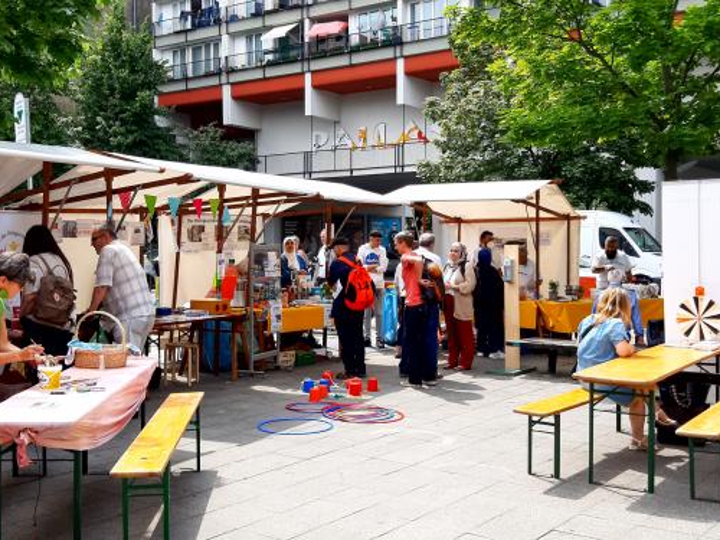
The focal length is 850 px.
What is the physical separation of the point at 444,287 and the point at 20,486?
6.37 m

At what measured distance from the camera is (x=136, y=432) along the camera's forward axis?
7.89 meters

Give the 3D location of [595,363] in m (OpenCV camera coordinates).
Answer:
(1.91, 0.76, 6.90)

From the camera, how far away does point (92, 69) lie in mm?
30359

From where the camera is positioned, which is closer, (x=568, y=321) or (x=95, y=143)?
(x=568, y=321)

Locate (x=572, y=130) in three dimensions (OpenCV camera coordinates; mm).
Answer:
(3443, -2264, 13797)

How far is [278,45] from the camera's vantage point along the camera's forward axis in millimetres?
35219

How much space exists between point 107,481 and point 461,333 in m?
6.26

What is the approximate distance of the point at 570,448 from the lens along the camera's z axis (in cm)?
714

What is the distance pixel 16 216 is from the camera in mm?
10078

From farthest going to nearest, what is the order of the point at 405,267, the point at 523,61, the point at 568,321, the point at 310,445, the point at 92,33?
the point at 92,33 > the point at 523,61 > the point at 568,321 > the point at 405,267 > the point at 310,445

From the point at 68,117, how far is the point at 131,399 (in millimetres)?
26424

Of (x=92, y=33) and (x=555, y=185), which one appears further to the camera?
(x=92, y=33)

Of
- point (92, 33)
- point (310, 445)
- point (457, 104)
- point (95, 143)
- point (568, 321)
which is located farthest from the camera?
point (92, 33)

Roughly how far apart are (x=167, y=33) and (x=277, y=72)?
7657mm

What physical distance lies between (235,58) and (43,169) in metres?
29.1

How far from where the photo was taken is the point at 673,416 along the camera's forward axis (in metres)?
7.31

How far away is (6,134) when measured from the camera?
64.1ft

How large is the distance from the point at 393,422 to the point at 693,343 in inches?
112

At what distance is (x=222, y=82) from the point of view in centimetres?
3566

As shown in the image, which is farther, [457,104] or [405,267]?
[457,104]

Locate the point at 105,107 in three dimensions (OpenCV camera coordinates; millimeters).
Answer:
(-9132, -5846, 30578)

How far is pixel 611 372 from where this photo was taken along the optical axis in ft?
20.2
